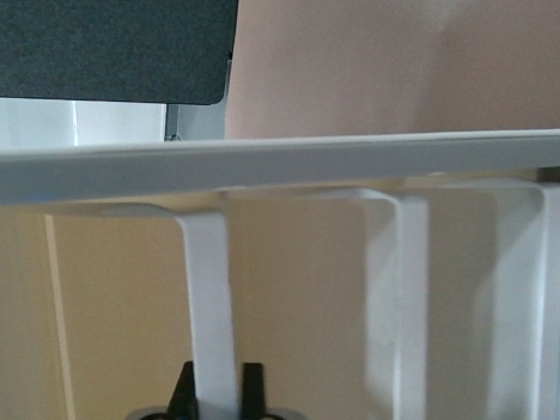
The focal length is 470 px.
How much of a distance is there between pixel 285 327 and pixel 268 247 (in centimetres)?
3.5

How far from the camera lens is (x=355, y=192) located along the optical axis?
0.150m

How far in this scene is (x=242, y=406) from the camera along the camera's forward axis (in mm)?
132

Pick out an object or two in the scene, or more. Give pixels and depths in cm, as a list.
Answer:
- thin white vertical handle strip (212, 334): 12.4 cm

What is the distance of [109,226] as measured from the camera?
0.175m

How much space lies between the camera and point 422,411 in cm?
16.5

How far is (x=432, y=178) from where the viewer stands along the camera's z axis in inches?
6.23

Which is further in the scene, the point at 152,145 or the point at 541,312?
the point at 541,312

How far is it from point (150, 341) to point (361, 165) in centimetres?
11.7

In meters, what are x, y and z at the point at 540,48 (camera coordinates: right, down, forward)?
(0.115, -0.072, 0.216)

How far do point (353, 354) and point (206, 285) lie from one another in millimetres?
83

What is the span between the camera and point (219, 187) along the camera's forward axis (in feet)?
0.392

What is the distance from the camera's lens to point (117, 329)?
184 mm

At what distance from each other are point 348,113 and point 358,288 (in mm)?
202

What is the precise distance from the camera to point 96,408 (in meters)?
0.182

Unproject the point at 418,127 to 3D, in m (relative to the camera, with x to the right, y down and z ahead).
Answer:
(0.083, -0.049, 0.286)

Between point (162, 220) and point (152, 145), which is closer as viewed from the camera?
point (152, 145)
